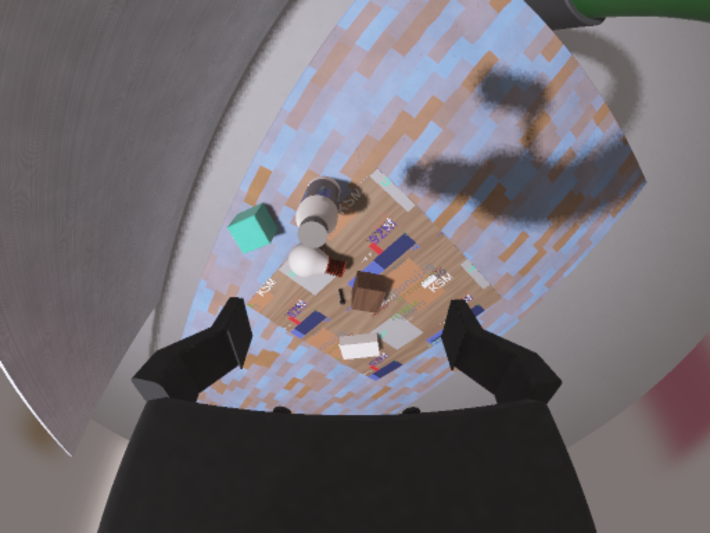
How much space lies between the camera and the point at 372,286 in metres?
0.45

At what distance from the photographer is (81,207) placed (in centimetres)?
39.1

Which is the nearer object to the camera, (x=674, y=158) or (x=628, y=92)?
(x=628, y=92)

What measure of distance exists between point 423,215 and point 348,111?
0.18 metres

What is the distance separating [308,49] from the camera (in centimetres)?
78.8

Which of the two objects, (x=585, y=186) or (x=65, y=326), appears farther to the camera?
(x=65, y=326)

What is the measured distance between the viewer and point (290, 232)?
435mm

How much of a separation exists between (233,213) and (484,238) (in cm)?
38.2

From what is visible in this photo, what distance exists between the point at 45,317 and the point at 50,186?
28.6cm

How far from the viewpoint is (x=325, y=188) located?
34.8cm

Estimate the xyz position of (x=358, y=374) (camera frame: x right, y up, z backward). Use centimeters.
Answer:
(0.7, -23.2, -62.6)

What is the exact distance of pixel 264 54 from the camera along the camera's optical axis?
2.591 ft

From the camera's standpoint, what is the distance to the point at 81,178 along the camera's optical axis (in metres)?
0.35

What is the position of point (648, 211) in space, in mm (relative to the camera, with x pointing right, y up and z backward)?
(1579, 295, -1062)

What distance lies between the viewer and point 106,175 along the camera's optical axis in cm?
43.1

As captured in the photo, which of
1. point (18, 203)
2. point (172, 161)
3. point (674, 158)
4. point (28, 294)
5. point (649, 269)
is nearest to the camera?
point (18, 203)

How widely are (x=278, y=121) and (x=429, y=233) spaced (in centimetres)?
26.3
